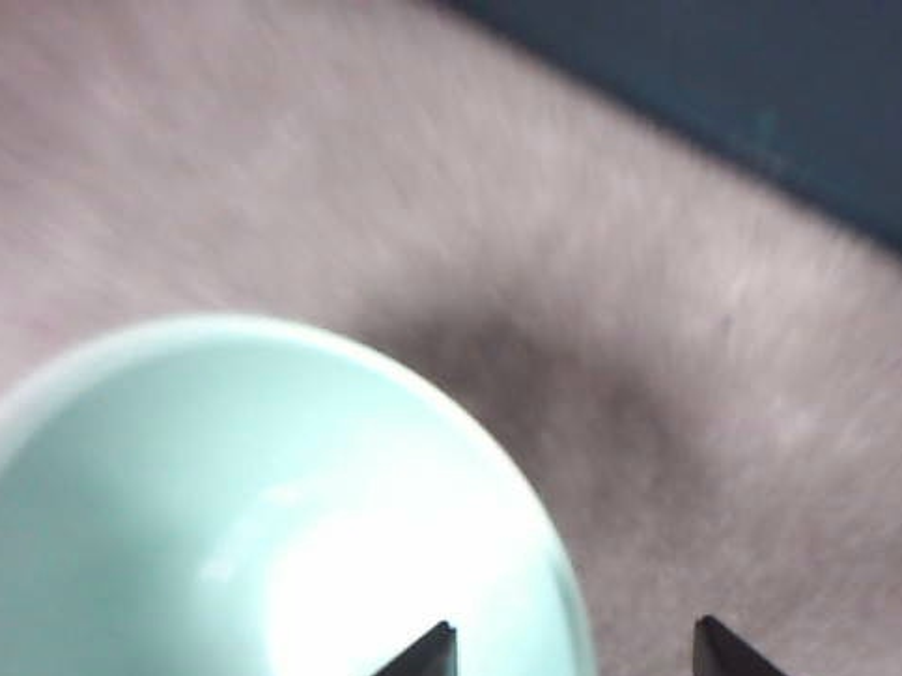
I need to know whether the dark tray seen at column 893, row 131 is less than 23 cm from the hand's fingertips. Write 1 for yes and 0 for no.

1

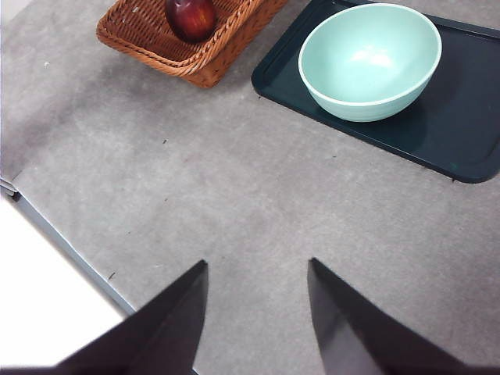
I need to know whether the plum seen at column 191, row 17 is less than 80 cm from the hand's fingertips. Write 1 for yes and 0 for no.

1

